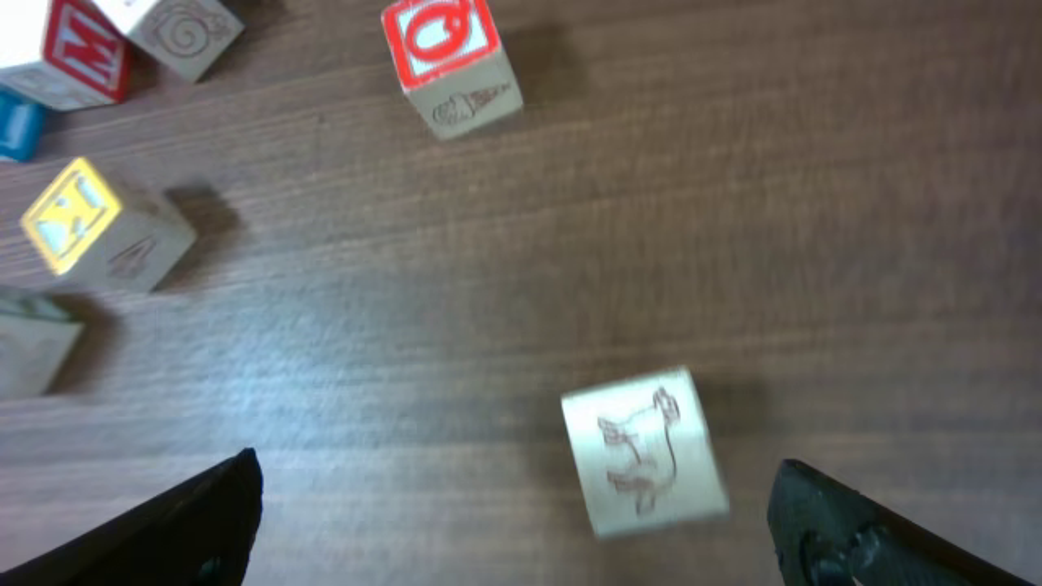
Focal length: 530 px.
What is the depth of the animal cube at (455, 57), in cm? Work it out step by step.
Physical size ≈ 3.0 cm
Edge pixels: (399, 80), (501, 40)
Size in the image = √((501 - 399)² + (80 - 40)²) = 110 px
Depth = focal length · physical size / size in the image = 530 · 3.0 / 110 = 14.5 cm
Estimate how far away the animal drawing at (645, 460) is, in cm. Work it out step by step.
Physical size ≈ 2.0 cm
Edge pixels: (638, 411), (652, 507)
Size in the image = √((652 - 638)² + (507 - 411)²) = 97 px
Depth = focal length · physical size / size in the image = 530 · 2.0 / 97 = 10.9 cm
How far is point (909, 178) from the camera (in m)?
0.14
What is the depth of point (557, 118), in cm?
16.8
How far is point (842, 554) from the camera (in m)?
0.07
